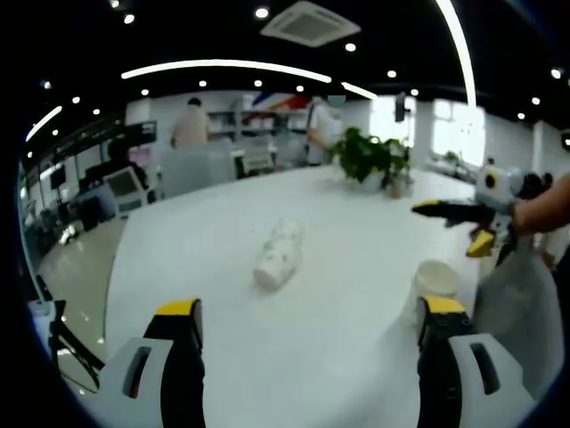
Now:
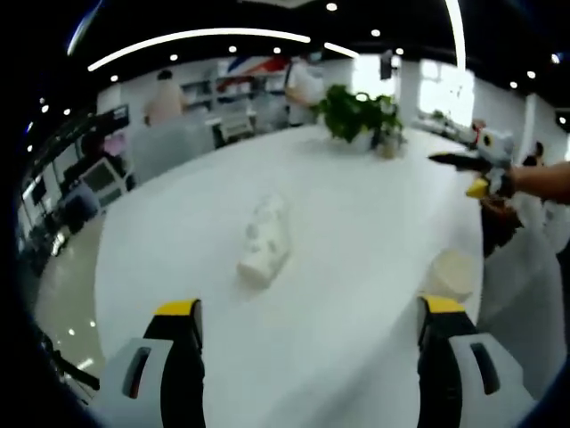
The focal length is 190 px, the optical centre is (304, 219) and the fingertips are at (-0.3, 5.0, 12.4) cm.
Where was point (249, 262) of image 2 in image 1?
[264, 267]
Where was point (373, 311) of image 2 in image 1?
[372, 320]
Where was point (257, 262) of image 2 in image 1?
[271, 268]
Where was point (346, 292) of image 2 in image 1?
[347, 302]
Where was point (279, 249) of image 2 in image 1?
[291, 261]
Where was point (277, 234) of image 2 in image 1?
[290, 250]
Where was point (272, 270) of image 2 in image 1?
[284, 278]
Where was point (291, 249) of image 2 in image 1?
[301, 265]
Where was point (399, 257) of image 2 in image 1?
[397, 279]
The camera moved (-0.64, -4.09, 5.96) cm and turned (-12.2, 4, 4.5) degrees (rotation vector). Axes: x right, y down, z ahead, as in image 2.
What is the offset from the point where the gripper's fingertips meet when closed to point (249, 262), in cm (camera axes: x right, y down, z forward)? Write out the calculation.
In image 1: (264, 267)
Lens distortion: small
Without the rotation = (264, 267) rotated by (12.2, -4, -4.5) degrees = (254, 229)
Parallax in y = 229 - 262 = -33 px
Pixels from centre = 229 - 219 = 10 px
Depth = (focal length * move down - pixels from centre * move ahead) / parallax = (190 * (-4.09) - 10 * 5.96) / (-33) = (-777.1 - 59.6) / (-33) = -836.7 / (-33) = 25.4 cm
Right of the camera ~ -7.6 cm
Down from the camera ~ 6.0 cm
Offset = (right, down, depth) - fingertips = (-7.6, 6.0, 25.4) - (-0.3, 5.0, 12.4) = (-7.3, 1.0, 13.0) cm
Between the fingers? no
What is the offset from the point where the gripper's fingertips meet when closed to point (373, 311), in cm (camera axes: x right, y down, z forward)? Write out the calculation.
In image 1: (372, 320)
Lens distortion: large, but it has little effect on this depth
Without the rotation = (372, 320) rotated by (12.2, -4, -4.5) degrees = (358, 267)
Parallax in y = 267 - 311 = -44 px
Pixels from centre = 267 - 219 = 48 px
Depth = (focal length * move down - pixels from centre * move ahead) / parallax = (190 * (-4.09) - 48 * 5.96) / (-44) = (-777.1 - 286.08) / (-44) = -1063.18 / (-44) = 24.2 cm
Right of the camera ~ 10.1 cm
Down from the camera ~ 13.5 cm
Offset = (right, down, depth) - fingertips = (10.1, 13.5, 24.2) - (-0.3, 5.0, 12.4) = (10.4, 8.5, 11.8) cm
Between the fingers? no
